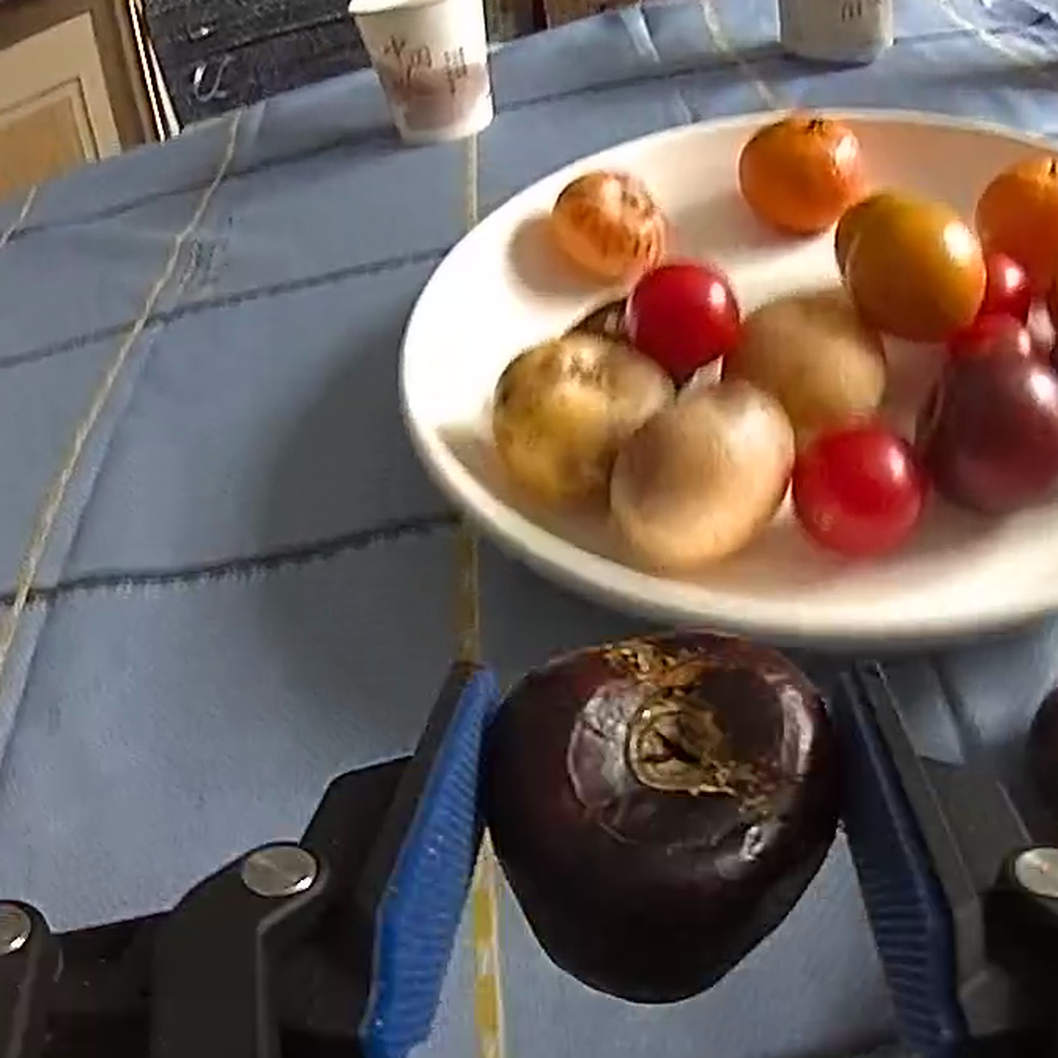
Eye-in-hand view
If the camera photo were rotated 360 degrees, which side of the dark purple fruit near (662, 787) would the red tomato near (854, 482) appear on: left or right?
Right
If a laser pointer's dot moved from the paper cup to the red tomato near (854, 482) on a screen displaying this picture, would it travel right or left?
Right
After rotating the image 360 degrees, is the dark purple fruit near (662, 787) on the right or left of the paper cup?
Right
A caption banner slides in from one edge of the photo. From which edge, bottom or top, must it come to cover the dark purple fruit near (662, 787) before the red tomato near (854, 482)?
Bottom
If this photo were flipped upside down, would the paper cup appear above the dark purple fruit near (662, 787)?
No
